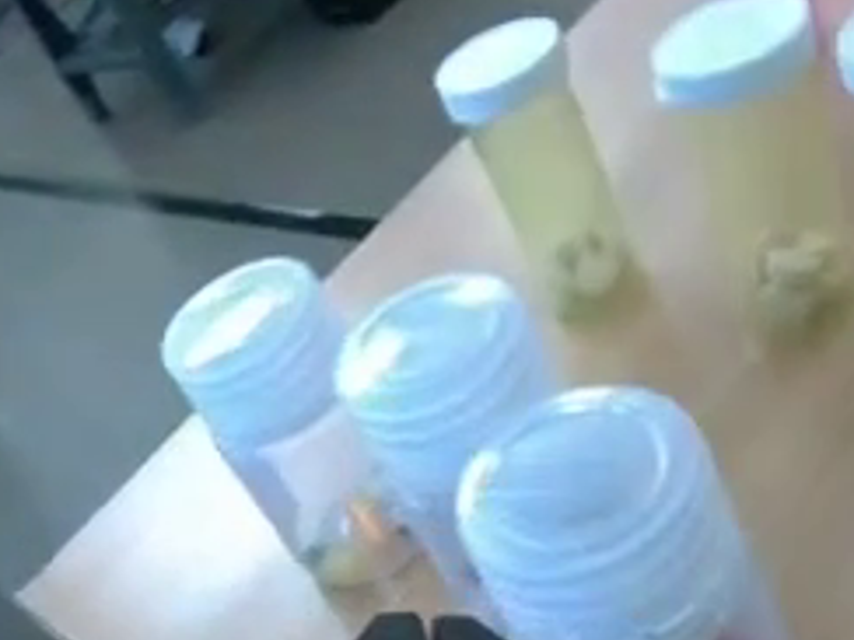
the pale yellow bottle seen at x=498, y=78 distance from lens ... 22.4 centimetres
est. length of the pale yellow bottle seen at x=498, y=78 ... 6.4 centimetres
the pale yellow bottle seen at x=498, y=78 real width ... 2.2 centimetres
